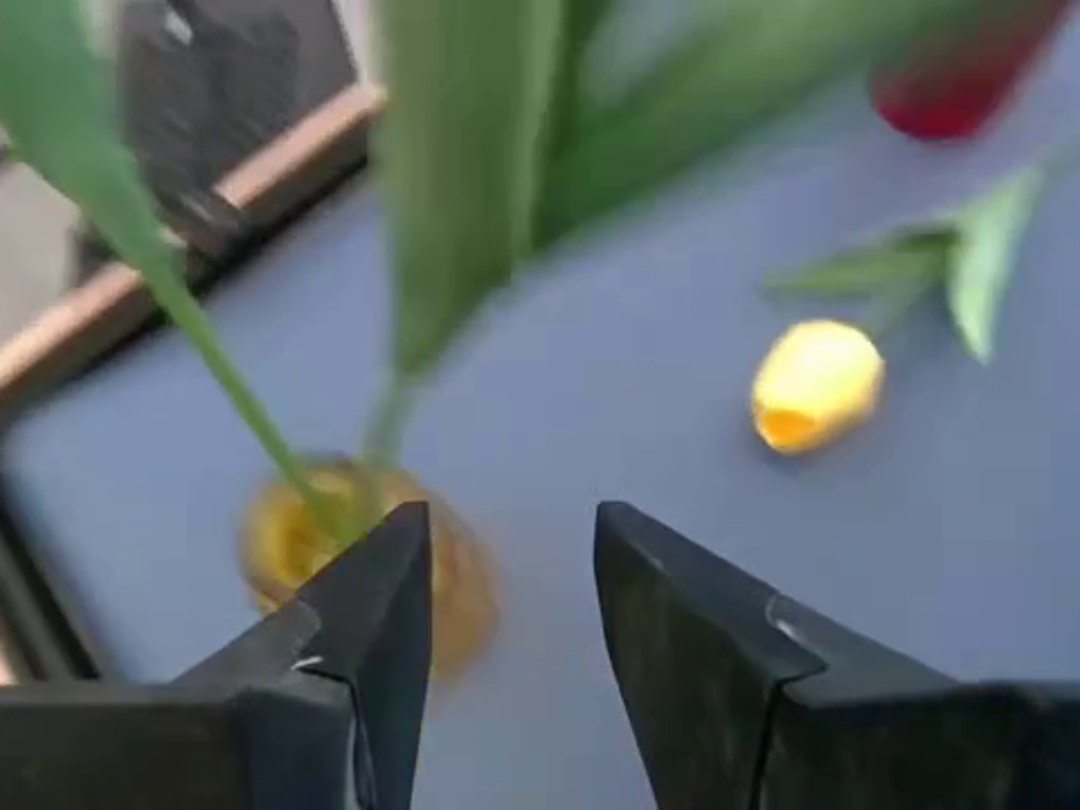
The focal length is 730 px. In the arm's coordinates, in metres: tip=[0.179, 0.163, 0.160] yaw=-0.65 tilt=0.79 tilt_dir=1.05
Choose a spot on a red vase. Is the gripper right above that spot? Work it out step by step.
Red vase: at (946, 86)
Spot straight below the gripper: (540, 661)
Offset right in the image ≈ 0.169 m
Offset up in the image ≈ 0.205 m
Image right, in the arm's axes = (cos(yaw), sin(yaw)) = (cos(-0.65), sin(-0.65)) = (0.796, -0.605)
Image up, in the arm's axes = (-sin(yaw), cos(yaw)) = (0.605, 0.796)
Move = offset right · image right + offset up · image up = 0.169 · (0.796, -0.605) + 0.205 · (0.605, 0.796) = (0.259, 0.061) m
Goal = tip + move = (0.179, 0.163) + (0.259, 0.061) = (0.438, 0.224) m
Length of the move = √(0.259² + 0.061²) = 0.266 m
Lined up (within 0.02 m)? 0.266 ≥ 0.02, so no
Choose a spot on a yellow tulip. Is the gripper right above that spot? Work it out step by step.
Yellow tulip: at (822, 370)
Spot straight below the gripper: (540, 661)
Offset right in the image ≈ 0.102 m
Offset up in the image ≈ 0.089 m
Image right, in the arm's axes = (cos(yaw), sin(yaw)) = (cos(-0.65), sin(-0.65)) = (0.796, -0.605)
Image up, in the arm's axes = (-sin(yaw), cos(yaw)) = (0.605, 0.796)
Move = offset right · image right + offset up · image up = 0.102 · (0.796, -0.605) + 0.089 · (0.605, 0.796) = (0.135, 0.009) m
Goal = tip + move = (0.179, 0.163) + (0.135, 0.009) = (0.314, 0.172) m
Length of the move = √(0.135² + 0.009²) = 0.135 m
Lined up (within 0.02 m)? 0.135 ≥ 0.02, so no
